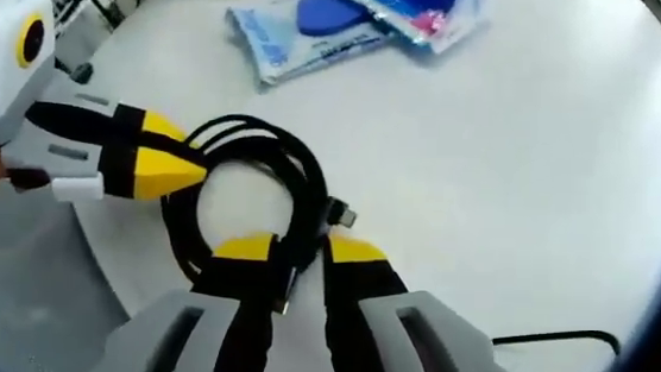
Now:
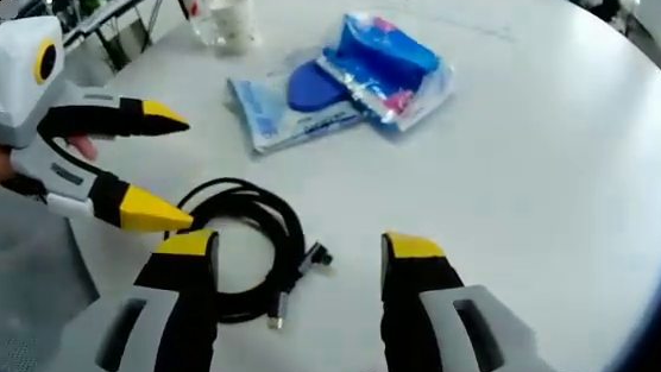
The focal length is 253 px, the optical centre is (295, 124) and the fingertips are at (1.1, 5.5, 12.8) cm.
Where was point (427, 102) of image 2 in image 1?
[462, 22]
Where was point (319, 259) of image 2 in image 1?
[337, 221]
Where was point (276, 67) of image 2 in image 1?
out of view
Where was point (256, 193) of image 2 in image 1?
[268, 133]
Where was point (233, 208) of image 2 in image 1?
[241, 151]
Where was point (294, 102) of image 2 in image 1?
[305, 27]
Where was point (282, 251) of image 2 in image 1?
[301, 201]
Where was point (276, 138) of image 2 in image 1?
[286, 66]
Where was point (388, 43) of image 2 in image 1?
out of view
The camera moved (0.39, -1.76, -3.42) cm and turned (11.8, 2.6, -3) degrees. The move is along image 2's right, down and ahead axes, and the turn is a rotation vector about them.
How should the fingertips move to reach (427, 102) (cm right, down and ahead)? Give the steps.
Match in image 1: (462, 22)
Lens distortion: too large to triangulate
Depth ≈ 19.6 cm
Right of the camera ≈ 11.4 cm
Down from the camera ≈ -2.0 cm
Offset = (right, down, depth) − fingertips = (11.4, -2.0, 19.6) − (1.1, 5.5, 12.8) = (10.3, -7.5, 6.8) cm
If I closed now, would that point be between the fingertips? no
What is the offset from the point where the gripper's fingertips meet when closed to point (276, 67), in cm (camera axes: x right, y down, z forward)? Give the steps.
Match in image 1: out of view, so can't triangulate
Depth ≈ 30.1 cm
Right of the camera ≈ -2.3 cm
Down from the camera ≈ -7.0 cm
Offset = (right, down, depth) − fingertips = (-2.3, -7.0, 30.1) − (1.1, 5.5, 12.8) = (-3.4, -12.5, 17.3) cm
If I closed now, would that point be between the fingertips? no
